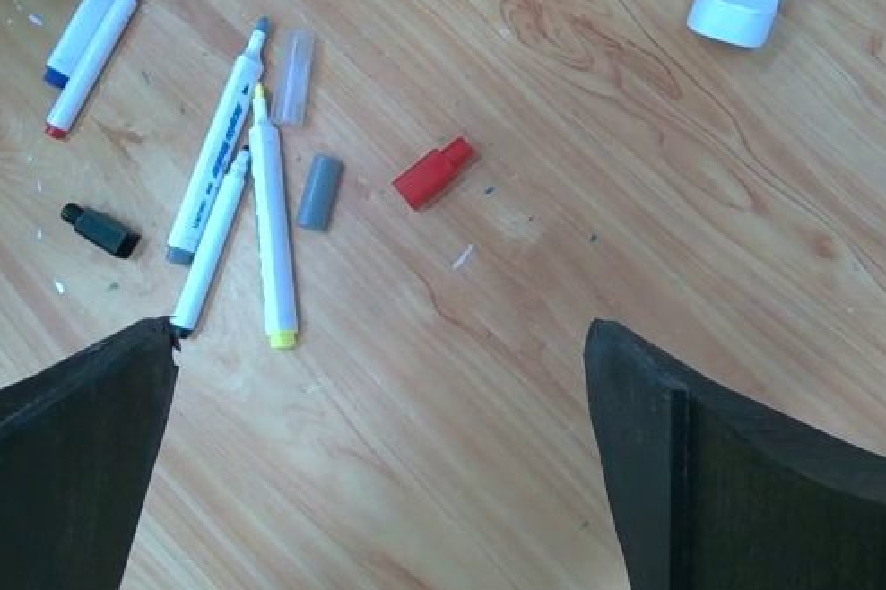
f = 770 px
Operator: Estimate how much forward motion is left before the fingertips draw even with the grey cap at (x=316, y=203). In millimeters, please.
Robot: 134 millimeters
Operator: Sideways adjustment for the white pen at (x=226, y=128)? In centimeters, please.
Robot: 7.1 centimeters left
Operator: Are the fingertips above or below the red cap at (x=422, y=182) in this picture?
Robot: below
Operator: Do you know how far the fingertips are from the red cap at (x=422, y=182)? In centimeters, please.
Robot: 16.4 centimeters
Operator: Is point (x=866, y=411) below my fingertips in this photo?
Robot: yes
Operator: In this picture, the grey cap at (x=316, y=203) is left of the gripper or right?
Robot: left
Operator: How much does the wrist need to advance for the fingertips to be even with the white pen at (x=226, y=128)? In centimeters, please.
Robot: 16.5 centimeters
